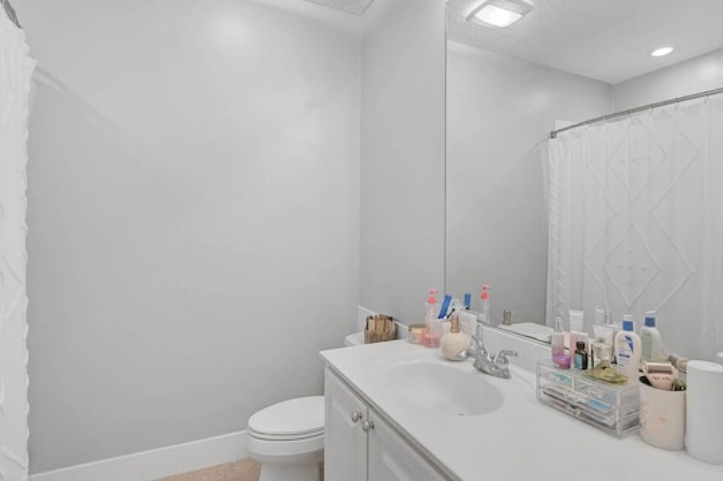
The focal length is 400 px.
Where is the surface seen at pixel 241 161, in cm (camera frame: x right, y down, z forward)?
(-66, -44, 227)

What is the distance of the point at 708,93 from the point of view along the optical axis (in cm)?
90

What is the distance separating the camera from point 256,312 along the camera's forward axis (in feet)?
7.64

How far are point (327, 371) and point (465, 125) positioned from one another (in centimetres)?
114

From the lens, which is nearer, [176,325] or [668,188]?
[668,188]

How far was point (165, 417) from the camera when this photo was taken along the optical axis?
2.17 meters

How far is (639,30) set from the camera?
1056mm

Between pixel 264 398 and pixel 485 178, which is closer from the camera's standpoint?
pixel 485 178

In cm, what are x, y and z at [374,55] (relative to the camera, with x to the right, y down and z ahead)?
(8, -110, 239)

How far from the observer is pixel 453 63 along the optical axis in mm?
1702

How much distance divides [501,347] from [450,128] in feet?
3.04

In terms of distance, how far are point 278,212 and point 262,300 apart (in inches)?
19.8

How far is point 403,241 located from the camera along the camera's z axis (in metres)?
2.10

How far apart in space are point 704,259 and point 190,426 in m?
2.34

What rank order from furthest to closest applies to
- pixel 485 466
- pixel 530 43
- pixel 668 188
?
pixel 530 43 > pixel 668 188 > pixel 485 466

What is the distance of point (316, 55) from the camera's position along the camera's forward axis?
2.43m

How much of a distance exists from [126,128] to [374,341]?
5.32 ft

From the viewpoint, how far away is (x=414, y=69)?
2.00 meters

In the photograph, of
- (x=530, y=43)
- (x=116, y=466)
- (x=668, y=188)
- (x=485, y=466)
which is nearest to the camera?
(x=485, y=466)

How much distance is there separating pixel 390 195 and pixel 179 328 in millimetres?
1311

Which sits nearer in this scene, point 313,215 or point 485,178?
point 485,178

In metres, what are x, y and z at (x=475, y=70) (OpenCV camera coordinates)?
(0.47, -0.70, 1.62)

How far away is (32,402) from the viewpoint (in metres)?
1.94
